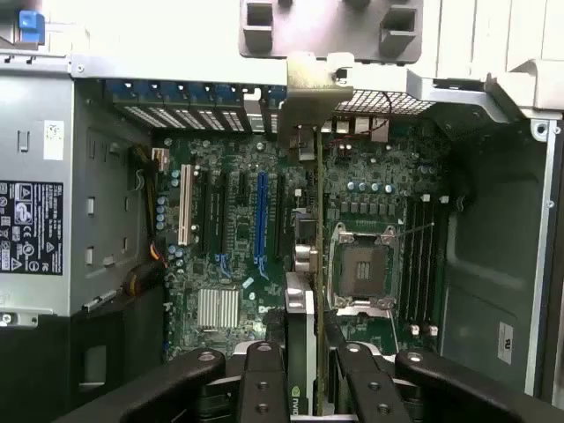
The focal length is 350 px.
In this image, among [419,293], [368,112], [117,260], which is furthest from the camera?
[419,293]

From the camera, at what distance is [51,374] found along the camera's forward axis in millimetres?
238

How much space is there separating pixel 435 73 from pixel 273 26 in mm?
194

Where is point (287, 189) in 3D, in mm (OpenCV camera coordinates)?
(7, -29, 381)

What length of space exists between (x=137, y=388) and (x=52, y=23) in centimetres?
45.6

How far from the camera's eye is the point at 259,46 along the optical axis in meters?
0.379

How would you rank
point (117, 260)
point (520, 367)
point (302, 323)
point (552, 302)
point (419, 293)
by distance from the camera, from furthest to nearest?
point (419, 293)
point (117, 260)
point (520, 367)
point (552, 302)
point (302, 323)

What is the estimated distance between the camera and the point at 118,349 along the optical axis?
27.6cm

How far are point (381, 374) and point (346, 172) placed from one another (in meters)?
0.309

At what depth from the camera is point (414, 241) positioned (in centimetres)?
38.2

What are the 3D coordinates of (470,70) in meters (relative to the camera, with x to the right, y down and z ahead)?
(0.219, -0.168, 0.397)

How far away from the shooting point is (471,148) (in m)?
0.342

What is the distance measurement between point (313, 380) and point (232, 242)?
0.866ft

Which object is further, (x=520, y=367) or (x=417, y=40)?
(x=417, y=40)

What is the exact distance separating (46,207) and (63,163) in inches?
1.29

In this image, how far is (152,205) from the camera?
37.1 cm

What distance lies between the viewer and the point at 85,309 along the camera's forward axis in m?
0.258

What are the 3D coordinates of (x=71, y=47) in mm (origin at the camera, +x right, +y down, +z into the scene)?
(-144, -116, 236)

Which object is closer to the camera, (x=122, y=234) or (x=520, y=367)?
(x=520, y=367)

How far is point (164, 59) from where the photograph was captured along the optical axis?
0.228 m

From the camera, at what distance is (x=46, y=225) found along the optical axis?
23.6 centimetres

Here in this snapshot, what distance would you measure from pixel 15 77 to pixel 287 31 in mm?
271

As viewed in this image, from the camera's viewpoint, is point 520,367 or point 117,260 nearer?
point 520,367
